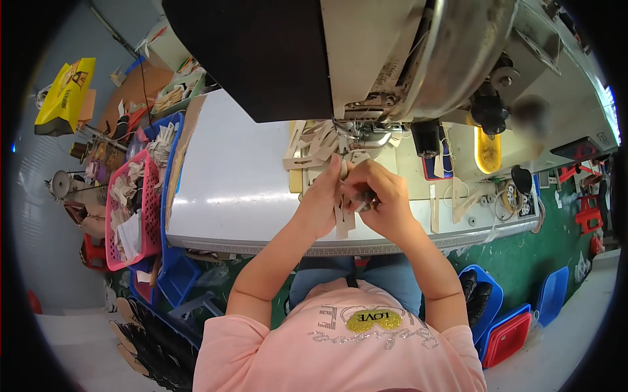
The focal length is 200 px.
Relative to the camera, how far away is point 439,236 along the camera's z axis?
15.38 inches

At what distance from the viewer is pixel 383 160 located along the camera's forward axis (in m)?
0.424

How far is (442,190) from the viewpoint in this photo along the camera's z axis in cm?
40.2

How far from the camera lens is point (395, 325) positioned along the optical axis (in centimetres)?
22.4

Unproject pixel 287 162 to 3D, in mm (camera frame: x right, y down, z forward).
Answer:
(-72, -80, 458)

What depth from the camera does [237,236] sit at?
448mm

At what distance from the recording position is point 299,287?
539 mm

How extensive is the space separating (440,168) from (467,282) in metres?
0.877

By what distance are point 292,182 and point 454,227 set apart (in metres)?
0.393

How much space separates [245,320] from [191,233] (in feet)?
1.099

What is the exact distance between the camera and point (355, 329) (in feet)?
0.764

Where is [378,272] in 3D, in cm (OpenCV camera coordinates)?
(17.4, 22.3, 54.4)

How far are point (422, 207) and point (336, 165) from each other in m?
0.279

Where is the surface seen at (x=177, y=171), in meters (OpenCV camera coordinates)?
(-0.436, -0.079, 0.505)

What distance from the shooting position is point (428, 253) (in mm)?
261

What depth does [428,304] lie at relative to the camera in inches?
12.17

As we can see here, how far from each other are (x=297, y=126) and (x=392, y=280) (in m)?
0.483

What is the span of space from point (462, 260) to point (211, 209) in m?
1.324
